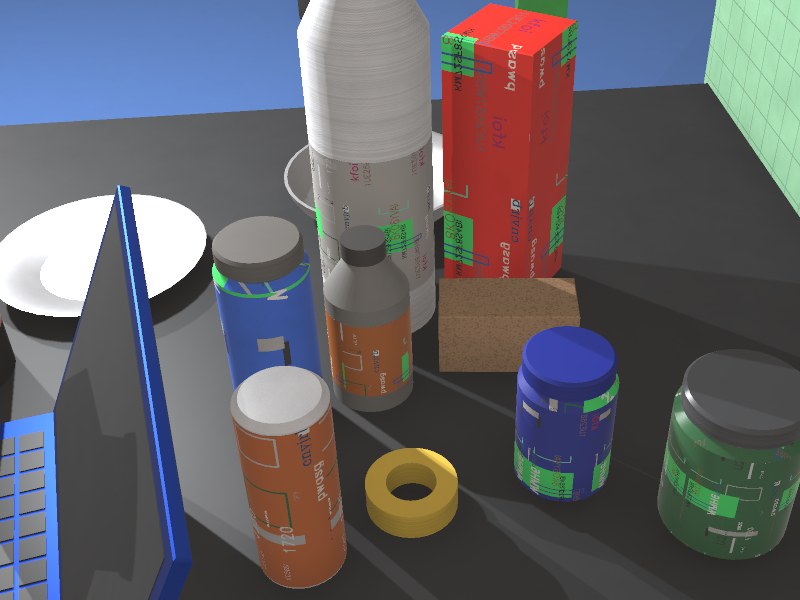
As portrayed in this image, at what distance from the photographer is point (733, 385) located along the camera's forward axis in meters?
0.566

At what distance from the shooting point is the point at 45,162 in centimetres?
102.4

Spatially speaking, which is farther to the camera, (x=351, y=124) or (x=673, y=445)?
(x=351, y=124)

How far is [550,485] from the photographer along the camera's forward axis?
629 millimetres

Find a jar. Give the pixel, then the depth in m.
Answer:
[732, 454], 0.549 m

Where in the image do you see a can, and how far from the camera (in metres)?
[291,474], 0.535 metres

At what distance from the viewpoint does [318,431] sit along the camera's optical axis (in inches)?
20.83

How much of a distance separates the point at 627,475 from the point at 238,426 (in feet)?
0.890

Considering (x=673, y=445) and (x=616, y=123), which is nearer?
(x=673, y=445)

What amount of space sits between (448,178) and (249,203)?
0.250 metres

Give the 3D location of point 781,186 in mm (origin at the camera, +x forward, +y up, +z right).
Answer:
(927, 104, 349)

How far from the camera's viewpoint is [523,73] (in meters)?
0.682

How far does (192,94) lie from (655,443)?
249.2 centimetres

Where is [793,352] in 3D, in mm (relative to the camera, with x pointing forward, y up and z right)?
(749, -39, 291)

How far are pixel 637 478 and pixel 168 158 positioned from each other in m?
0.591

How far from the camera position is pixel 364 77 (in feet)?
2.124

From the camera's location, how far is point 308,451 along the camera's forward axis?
531mm

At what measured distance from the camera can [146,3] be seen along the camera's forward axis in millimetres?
3540
